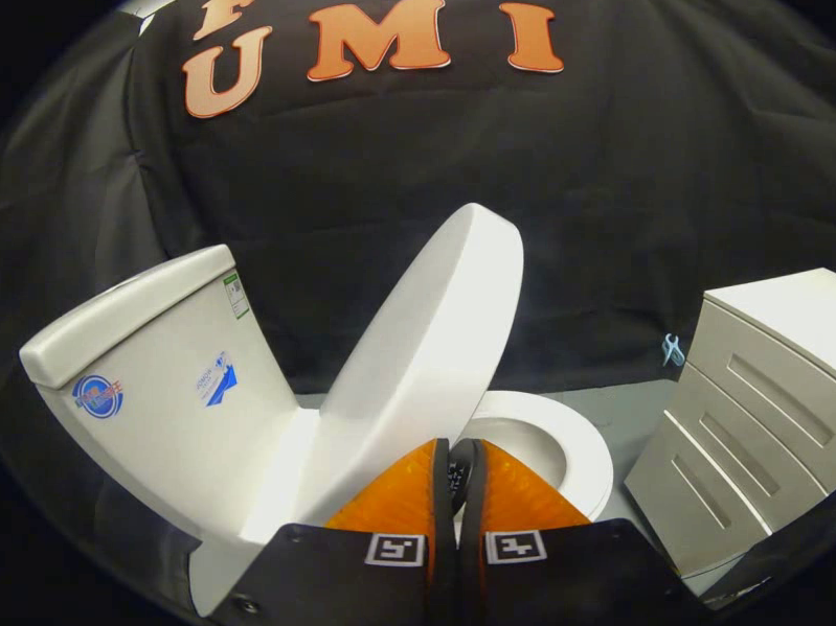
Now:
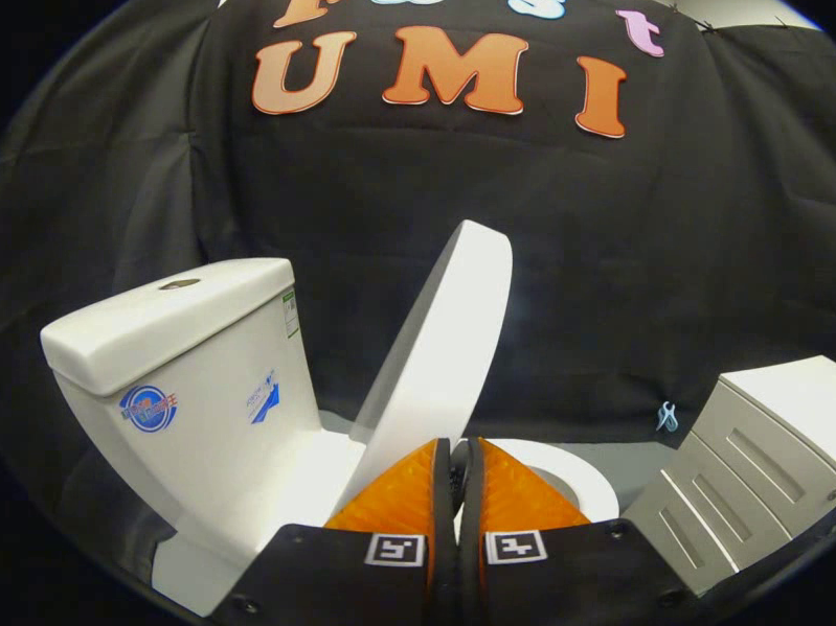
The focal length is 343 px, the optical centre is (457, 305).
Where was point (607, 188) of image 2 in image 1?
[555, 122]
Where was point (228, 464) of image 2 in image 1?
[191, 446]
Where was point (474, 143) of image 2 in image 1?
[408, 101]
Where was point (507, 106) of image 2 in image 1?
[434, 59]
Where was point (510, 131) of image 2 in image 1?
[441, 82]
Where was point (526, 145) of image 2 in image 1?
[461, 93]
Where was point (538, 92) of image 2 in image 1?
[463, 42]
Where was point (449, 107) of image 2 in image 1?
[375, 72]
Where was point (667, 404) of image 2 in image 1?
[669, 337]
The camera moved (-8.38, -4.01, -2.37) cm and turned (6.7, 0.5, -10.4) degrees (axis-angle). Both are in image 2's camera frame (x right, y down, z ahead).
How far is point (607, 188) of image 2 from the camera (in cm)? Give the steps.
Match in image 1: (555, 122)
Lens distortion: too large to triangulate
Depth by eye ~ 92.3 cm
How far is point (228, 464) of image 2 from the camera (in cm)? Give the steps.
Match in image 1: (191, 446)
Lens distortion: too large to triangulate
Depth by eye ~ 25.7 cm
